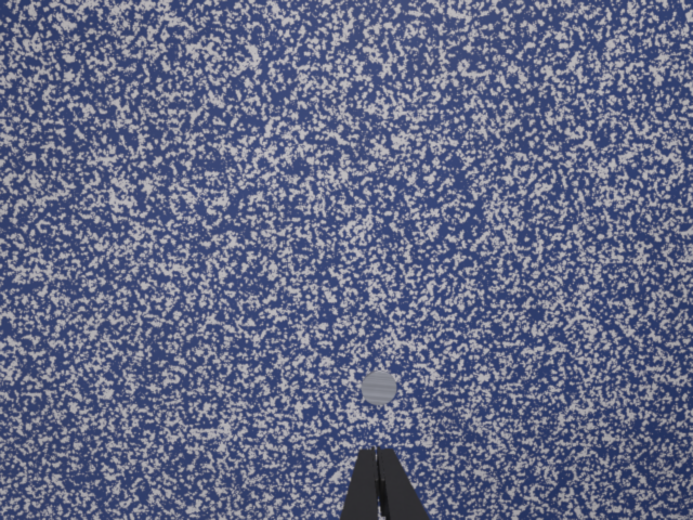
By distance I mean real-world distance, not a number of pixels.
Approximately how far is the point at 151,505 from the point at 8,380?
0.342 ft

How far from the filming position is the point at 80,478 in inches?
9.50

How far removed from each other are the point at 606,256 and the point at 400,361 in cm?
12.7

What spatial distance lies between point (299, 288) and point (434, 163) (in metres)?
0.098

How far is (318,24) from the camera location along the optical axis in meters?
0.217

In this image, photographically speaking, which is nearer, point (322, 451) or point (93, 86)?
point (93, 86)

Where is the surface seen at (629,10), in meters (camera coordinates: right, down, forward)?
(0.145, -0.128, 0.220)

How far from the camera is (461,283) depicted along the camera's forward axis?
23.5 cm

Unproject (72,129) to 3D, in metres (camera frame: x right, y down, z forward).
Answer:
(-0.140, -0.067, 0.219)

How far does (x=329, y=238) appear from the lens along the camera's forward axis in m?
0.230

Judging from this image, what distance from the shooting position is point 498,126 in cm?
22.5

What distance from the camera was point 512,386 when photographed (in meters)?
0.242

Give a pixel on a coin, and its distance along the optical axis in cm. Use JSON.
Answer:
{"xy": [378, 387], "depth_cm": 23.8}

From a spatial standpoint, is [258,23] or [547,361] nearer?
[258,23]

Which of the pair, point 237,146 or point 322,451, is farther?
point 322,451

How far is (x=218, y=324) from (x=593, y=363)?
8.30 inches

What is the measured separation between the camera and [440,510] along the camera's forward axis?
250mm

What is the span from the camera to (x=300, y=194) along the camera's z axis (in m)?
0.226
